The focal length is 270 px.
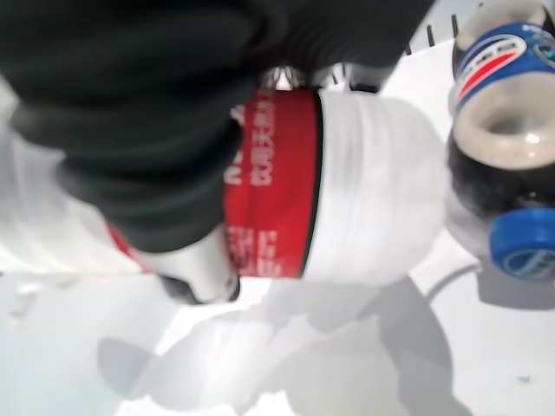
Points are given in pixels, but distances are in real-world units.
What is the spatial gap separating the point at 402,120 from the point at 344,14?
0.034 meters

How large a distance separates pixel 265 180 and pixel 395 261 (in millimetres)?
49

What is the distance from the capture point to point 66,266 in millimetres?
92

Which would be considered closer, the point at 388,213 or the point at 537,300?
the point at 388,213

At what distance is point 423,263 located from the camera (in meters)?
0.185

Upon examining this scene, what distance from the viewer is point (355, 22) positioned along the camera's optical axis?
0.063m

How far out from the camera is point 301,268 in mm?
87

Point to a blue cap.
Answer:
(525, 241)

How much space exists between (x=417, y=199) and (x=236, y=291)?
0.065m

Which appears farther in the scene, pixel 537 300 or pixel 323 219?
pixel 537 300

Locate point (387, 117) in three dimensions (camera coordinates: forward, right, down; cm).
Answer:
(8.1, 3.6, -3.0)

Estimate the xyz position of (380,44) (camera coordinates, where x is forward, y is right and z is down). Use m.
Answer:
(0.072, 0.030, -0.046)

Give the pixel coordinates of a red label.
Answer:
[282, 186]

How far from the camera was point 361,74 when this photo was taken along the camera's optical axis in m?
0.087

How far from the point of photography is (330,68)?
0.080m

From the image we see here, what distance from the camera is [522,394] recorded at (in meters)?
0.132

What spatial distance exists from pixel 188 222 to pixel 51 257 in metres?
0.057

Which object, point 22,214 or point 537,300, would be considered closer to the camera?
point 22,214

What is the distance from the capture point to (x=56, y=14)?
0.120 ft
